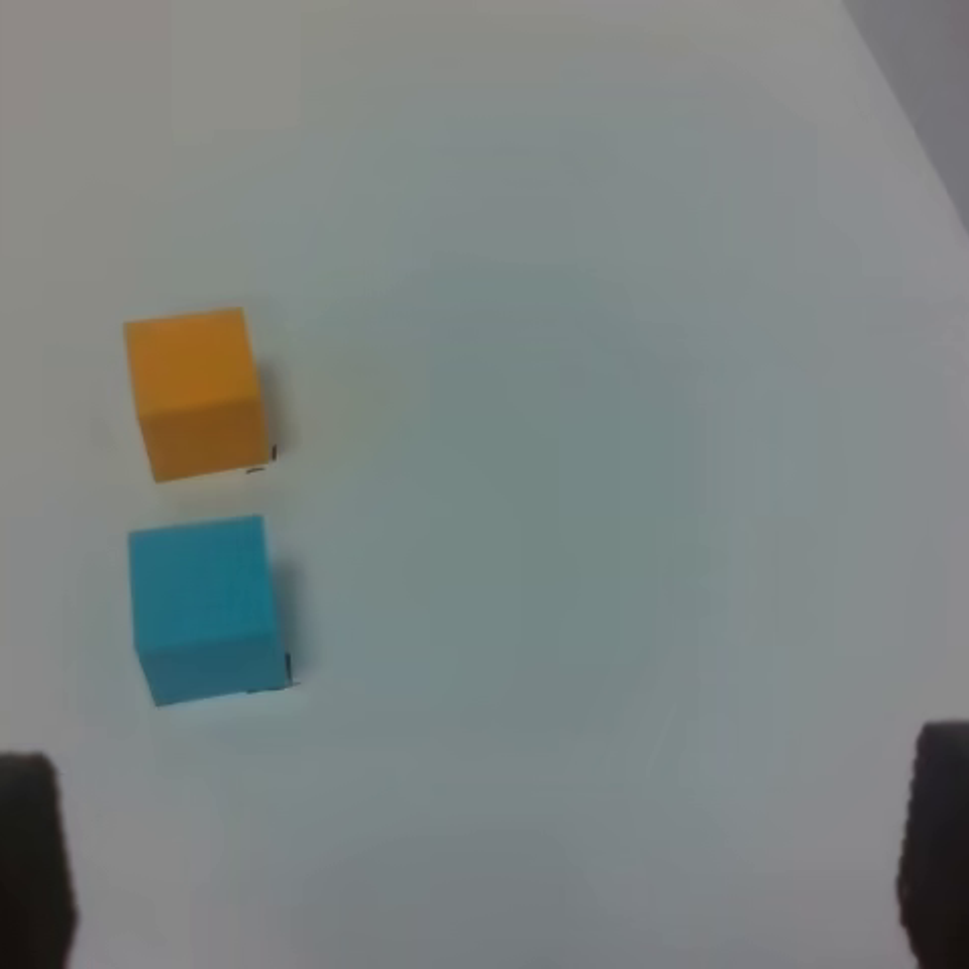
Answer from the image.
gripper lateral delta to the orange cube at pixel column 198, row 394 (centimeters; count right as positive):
-7.1
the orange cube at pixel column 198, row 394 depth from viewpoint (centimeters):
40.2
